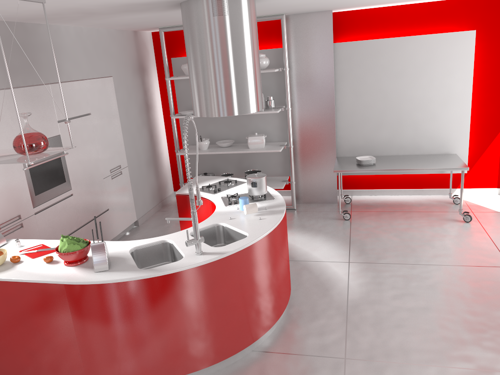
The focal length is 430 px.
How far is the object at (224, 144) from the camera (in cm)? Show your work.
Opposite edges: (215, 143), (234, 141)
Actual size: about 26.9 cm
Size in pixels = sqrt((234 - 215)^2 + (143 - 141)^2) = 19 px
Depth = focal length * actual size / size in pixels = 430 * 26.9 / 19 = 608.8 cm
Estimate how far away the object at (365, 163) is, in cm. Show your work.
Opposite edges: (358, 163), (375, 162)
Actual size: about 22.8 cm
Size in pixels = sqrt((375 - 358)^2 + (163 - 162)^2) = 17 px
Depth = focal length * actual size / size in pixels = 430 * 22.8 / 17 = 576.7 cm
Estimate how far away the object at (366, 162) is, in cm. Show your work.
Opposite edges: (356, 162), (375, 162)
Actual size: about 25.2 cm
Size in pixels = 375 - 356 = 19 px
Depth = focal length * actual size / size in pixels = 430 * 25.2 / 19 = 570.3 cm
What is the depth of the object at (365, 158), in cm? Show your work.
Opposite edges: (356, 158), (375, 157)
Actual size: about 24.5 cm
Size in pixels = sqrt((375 - 356)^2 + (158 - 157)^2) = 19 px
Depth = focal length * actual size / size in pixels = 430 * 24.5 / 19 = 554.5 cm
